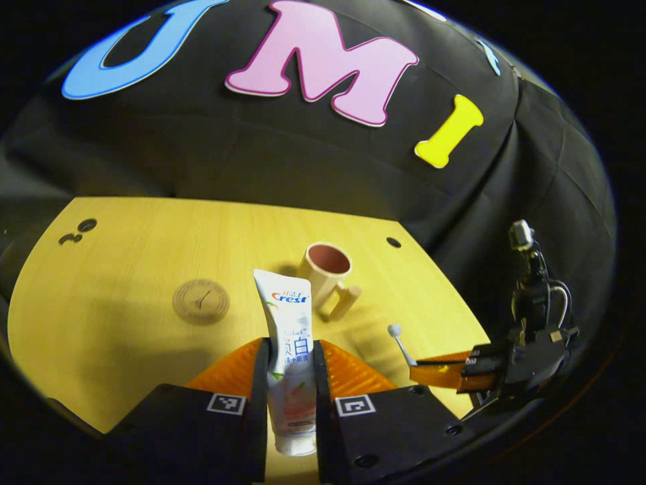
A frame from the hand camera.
is pixel 398,260 further away than 30 inches from cam
Write 1 for yes and 0 for no. 0
depth of pixel 281,188
Reply in plain English. That's 20.1 inches.
Does pixel 467,277 sit beyond the 10 inches mark from the camera? Write 1 for yes and 0 for no. 1
Given pixel 186,240 and pixel 273,401, return the one farther from the camera. Reply in plain English. pixel 186,240
is pixel 345,242 more distant from the lens than pixel 116,259
Write 1 for yes and 0 for no. 1
distance from pixel 467,277 to pixel 186,240? Reply in plain English. Best guess: 38.1 inches.
